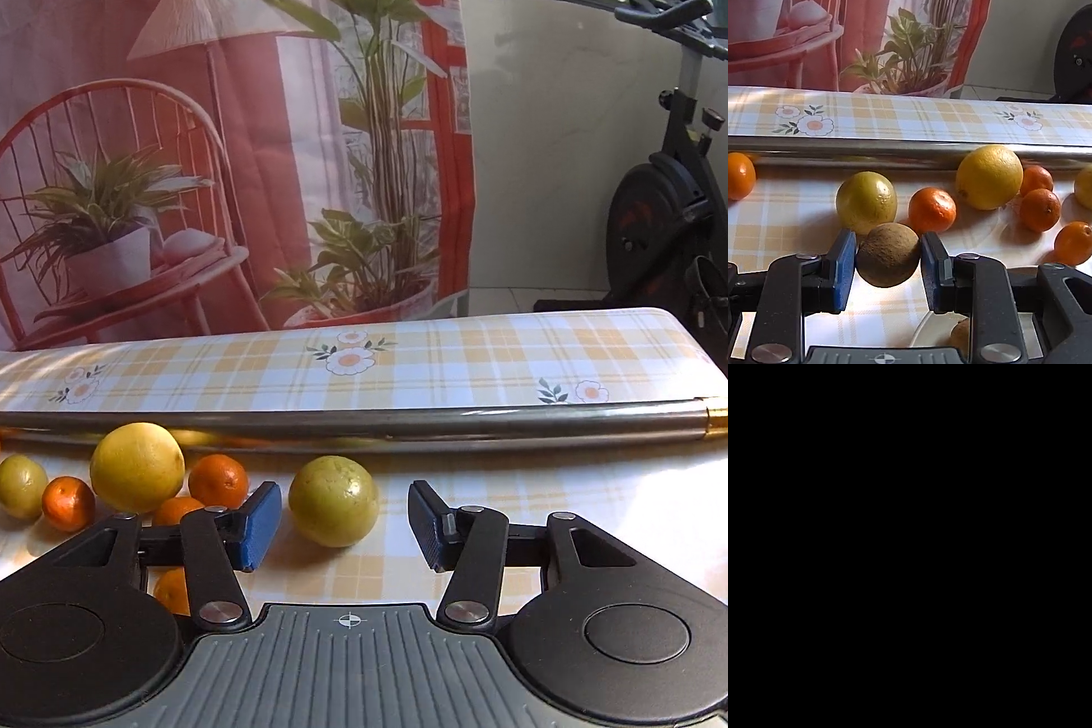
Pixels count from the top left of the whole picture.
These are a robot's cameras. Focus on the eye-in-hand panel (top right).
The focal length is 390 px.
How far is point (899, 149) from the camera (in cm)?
35.3
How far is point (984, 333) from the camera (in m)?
0.067
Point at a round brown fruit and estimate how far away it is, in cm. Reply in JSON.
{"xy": [888, 256], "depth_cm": 14.0}
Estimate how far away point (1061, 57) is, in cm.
139.1
